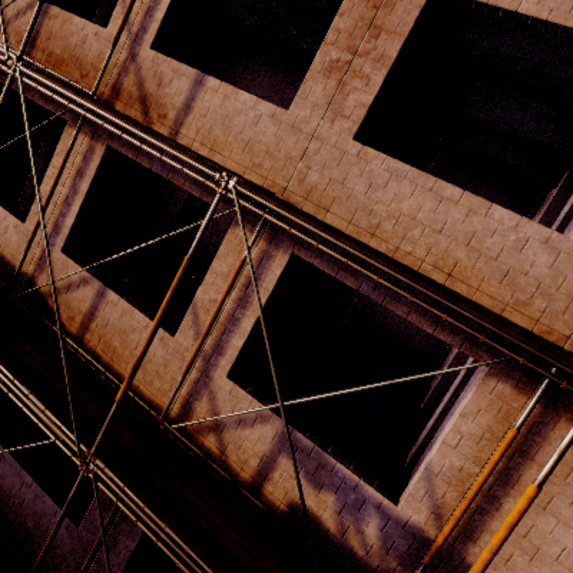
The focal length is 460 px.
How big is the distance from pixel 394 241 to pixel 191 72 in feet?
14.0

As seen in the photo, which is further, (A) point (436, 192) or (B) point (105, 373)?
(B) point (105, 373)

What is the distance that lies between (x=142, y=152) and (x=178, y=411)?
4364 mm

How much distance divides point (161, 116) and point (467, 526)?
24.1 feet

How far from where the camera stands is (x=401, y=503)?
637 cm

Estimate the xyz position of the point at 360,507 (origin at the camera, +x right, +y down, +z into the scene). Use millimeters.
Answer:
(960, 2946, 6564)

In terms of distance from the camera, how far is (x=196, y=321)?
24.0 ft

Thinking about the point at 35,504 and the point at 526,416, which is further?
the point at 35,504

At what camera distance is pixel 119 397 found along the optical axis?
570 centimetres

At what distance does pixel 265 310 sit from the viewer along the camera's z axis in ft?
23.3

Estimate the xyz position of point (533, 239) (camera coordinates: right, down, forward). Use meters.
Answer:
(2.93, -0.59, 5.69)

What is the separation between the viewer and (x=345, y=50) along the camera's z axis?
631 centimetres

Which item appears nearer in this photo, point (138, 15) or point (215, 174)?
point (215, 174)

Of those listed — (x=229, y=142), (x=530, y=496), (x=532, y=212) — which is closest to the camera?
(x=530, y=496)

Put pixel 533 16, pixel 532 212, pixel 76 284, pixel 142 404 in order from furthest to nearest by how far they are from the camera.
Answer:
pixel 532 212, pixel 76 284, pixel 142 404, pixel 533 16

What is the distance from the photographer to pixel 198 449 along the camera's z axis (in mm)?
7135

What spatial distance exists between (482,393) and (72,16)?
928 cm

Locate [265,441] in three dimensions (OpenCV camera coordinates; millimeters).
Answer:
(-339, 2260, 6993)

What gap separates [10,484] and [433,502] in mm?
7715

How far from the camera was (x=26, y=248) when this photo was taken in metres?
8.19

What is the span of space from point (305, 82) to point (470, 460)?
5.52 metres

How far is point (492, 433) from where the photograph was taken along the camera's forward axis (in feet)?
19.6

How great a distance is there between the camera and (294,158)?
6636 millimetres
